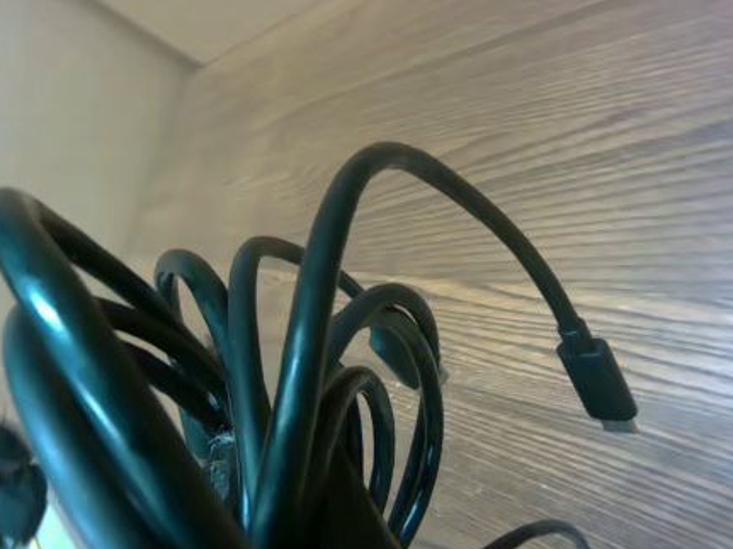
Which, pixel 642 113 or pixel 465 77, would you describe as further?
pixel 465 77

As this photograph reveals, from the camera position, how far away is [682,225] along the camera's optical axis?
32.4cm

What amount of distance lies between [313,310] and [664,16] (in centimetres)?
39.2

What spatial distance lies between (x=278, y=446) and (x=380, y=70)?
55.9cm

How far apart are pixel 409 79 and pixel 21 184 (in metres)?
0.669

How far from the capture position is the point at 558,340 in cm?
35.2

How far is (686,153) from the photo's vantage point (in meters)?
0.335

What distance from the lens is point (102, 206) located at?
0.920 m

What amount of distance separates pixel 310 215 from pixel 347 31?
23.8cm

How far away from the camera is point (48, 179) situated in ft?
2.809

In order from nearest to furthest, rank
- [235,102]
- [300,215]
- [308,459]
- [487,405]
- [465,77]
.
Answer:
[308,459] → [487,405] → [465,77] → [300,215] → [235,102]

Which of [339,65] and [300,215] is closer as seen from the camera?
[300,215]

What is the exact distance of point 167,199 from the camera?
2.909ft

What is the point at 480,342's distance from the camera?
0.389 m

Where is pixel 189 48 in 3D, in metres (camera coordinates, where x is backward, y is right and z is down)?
(-0.932, -0.312, -0.399)

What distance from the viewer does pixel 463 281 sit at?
416mm

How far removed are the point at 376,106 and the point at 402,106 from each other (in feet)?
0.120

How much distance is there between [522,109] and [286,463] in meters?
0.408

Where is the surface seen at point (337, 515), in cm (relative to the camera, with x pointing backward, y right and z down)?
(-6.7, -0.4, 2.9)

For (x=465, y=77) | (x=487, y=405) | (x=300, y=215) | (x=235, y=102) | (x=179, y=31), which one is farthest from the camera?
(x=179, y=31)

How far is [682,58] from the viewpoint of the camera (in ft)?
1.163

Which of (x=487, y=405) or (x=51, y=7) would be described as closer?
(x=487, y=405)

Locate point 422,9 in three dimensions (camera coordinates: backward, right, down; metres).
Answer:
(-0.556, 0.055, -0.266)
